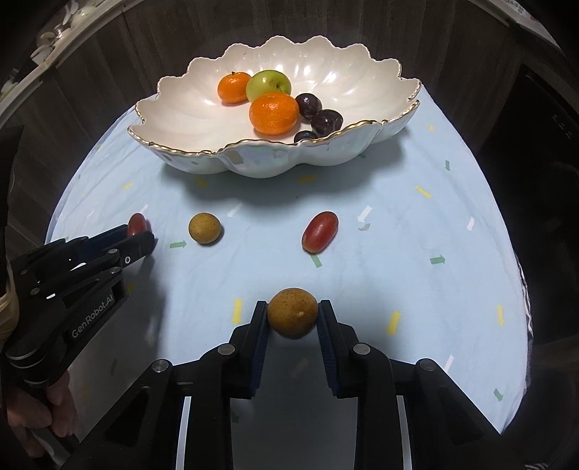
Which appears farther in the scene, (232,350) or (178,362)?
(178,362)

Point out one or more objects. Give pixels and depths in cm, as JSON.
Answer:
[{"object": "tan longan", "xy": [292, 312], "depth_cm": 10.6}]

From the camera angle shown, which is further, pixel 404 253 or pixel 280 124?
pixel 280 124

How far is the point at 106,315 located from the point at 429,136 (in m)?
0.317

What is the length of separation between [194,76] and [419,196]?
0.306m

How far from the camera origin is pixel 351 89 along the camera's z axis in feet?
0.717

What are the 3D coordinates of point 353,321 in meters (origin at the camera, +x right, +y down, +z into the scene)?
(0.036, 0.044, 0.125)

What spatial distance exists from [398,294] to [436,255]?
0.148 ft

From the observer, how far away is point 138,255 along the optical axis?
0.446 feet

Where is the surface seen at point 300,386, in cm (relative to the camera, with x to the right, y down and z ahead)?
(0.4, 7.9, 11.1)

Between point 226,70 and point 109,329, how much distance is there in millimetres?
339

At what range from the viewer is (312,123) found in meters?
0.181

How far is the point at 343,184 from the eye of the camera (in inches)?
6.72

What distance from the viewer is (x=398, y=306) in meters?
0.126

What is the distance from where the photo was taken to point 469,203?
0.152m

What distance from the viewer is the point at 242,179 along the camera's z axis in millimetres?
181

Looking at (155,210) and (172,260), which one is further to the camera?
(155,210)

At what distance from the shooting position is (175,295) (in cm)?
13.9
